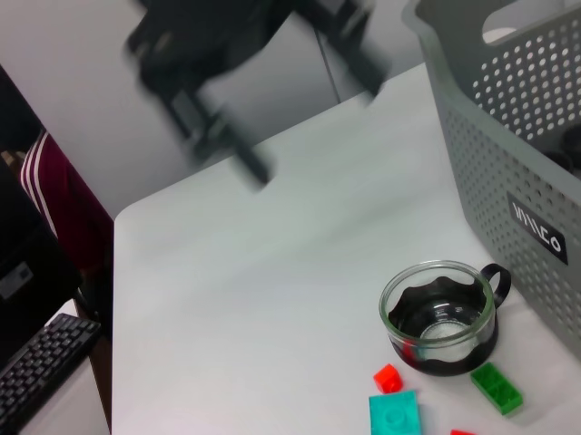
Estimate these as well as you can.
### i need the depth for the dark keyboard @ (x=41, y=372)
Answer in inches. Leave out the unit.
32.1

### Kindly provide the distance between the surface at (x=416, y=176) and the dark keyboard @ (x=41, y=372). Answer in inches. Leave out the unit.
24.4

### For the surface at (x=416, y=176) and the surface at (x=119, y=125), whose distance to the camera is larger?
surface at (x=119, y=125)

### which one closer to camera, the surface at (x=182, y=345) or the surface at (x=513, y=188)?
surface at (x=513, y=188)

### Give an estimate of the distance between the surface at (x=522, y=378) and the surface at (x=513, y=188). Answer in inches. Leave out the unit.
5.0

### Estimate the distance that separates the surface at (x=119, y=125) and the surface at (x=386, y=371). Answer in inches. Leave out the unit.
21.3

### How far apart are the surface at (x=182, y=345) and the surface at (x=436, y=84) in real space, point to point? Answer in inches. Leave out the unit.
12.1

